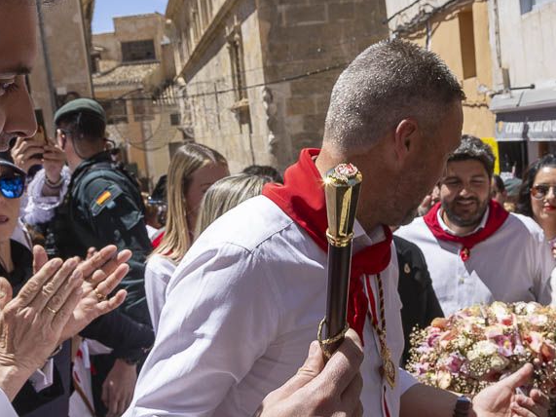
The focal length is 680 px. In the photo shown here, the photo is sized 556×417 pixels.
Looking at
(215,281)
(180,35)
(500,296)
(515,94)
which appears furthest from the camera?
(180,35)

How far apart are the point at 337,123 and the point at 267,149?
13.9 meters

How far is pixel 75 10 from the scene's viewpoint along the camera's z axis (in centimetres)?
1885

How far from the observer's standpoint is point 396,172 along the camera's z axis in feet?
6.82

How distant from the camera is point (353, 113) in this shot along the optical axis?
209 cm

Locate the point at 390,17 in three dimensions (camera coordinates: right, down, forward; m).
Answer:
(2.26, -3.80, 13.72)

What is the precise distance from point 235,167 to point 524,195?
55.2 feet

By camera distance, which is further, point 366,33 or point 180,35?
point 180,35

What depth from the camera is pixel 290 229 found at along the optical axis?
6.58 feet

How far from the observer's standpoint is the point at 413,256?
143 inches

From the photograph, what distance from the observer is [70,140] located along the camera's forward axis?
5.08 meters

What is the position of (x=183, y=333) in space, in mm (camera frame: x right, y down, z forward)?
(-260, 345, 1847)

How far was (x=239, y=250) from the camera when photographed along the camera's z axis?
1.91m

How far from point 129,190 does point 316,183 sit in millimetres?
2432

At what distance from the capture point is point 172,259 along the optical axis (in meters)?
3.79

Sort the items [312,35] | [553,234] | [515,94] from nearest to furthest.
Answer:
[553,234] < [515,94] < [312,35]

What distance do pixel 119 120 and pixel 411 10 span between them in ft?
81.2

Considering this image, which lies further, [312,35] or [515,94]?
[312,35]

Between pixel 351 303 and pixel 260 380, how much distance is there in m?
0.36

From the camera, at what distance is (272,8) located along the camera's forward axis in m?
15.1

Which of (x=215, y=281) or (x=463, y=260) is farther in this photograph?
(x=463, y=260)

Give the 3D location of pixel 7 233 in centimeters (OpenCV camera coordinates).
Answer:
(-120, 11, 301)

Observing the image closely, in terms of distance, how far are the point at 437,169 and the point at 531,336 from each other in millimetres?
1030
